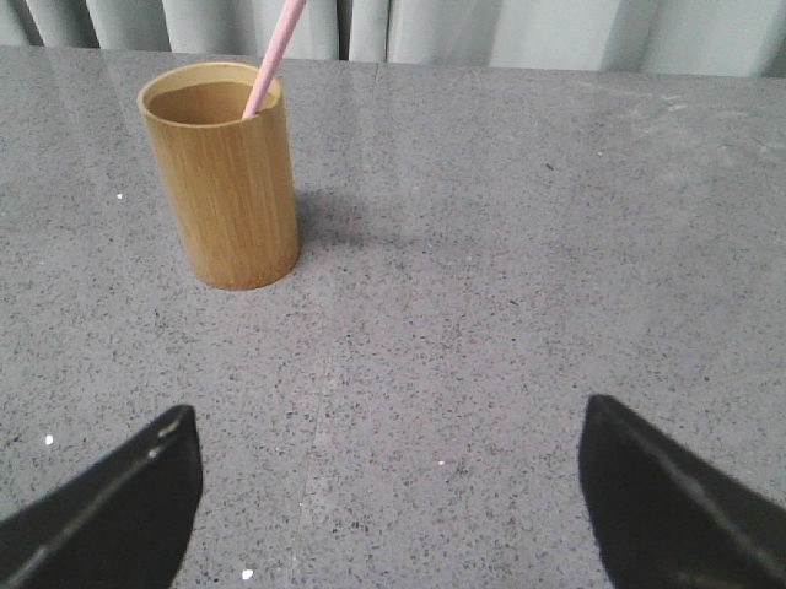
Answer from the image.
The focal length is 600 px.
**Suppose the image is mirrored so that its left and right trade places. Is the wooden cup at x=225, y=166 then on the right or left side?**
Right.

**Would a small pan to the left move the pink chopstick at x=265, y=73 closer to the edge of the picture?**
No.

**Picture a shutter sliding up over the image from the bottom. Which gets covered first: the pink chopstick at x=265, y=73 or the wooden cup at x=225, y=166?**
The wooden cup.

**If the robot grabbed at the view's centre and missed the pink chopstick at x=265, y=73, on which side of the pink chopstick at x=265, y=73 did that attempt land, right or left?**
Right.

